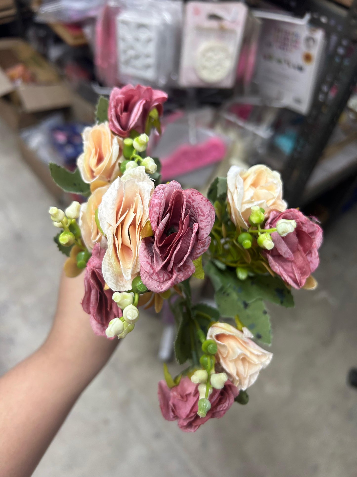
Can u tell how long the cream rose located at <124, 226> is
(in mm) 72
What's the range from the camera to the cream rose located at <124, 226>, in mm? 251
